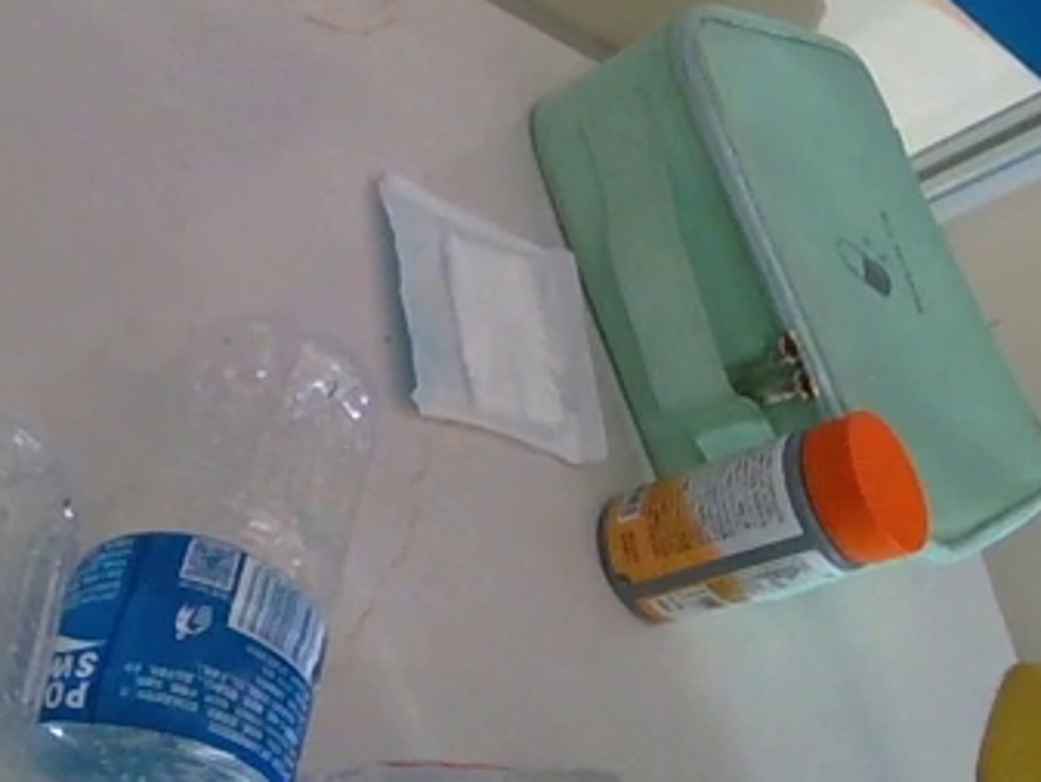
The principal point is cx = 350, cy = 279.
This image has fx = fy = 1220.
Question: Hey, could you tell me where the white packet sits relative to the gripper camera? Give me x, y, z in cm, with the axes defined as x right, y up, z backward.
Answer: (6.0, -3.1, -47.2)

Question: Suppose the camera sits at the origin with axes x right, y up, z backward. Where, in cm, is the orange-capped jar?
Answer: (14.6, -8.4, -42.2)

